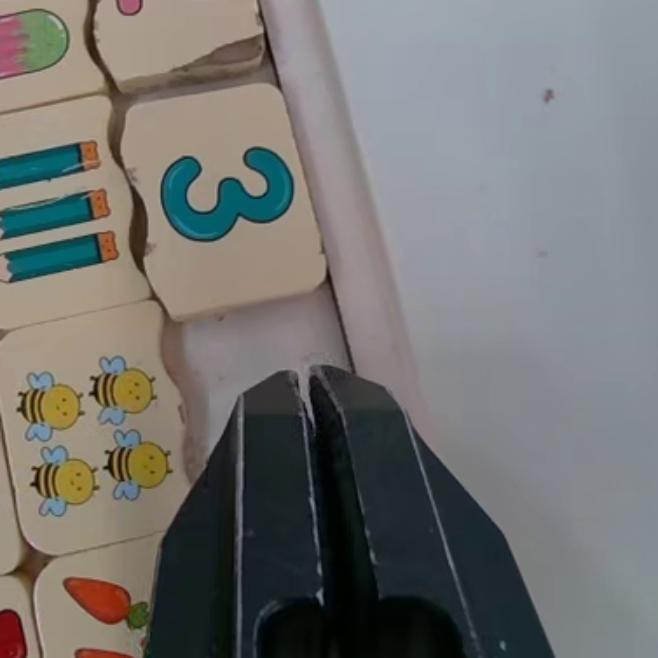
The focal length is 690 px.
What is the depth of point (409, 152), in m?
0.113
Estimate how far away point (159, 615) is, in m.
0.061
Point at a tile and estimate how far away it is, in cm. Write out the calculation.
Position in the image: (46, 199)
Endpoints: (25, 113), (68, 316)
Apparent size = sqrt((68 - 25)^2 + (316 - 113)^2) = 208 px
Actual size ≈ 3.5 cm
Distance from the camera = focal length * actual size / apparent size = 690 * 3.5 / 208 = 11.6 cm
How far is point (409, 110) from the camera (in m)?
0.114
